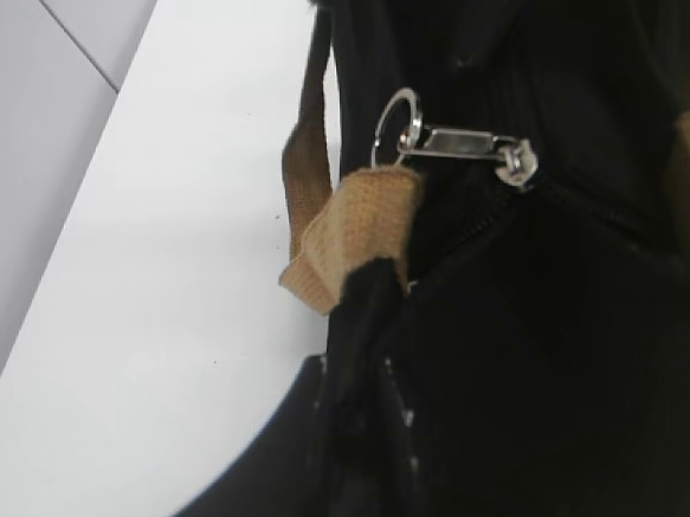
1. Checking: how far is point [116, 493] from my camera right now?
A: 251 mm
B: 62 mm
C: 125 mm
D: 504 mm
A
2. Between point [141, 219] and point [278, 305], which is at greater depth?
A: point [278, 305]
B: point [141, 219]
B
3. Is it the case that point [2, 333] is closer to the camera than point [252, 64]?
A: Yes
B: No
A
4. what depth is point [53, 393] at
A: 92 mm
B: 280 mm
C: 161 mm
B
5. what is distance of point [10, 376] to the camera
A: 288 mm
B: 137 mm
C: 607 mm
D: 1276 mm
A
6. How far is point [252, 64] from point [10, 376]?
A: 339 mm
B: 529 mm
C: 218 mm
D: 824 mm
C
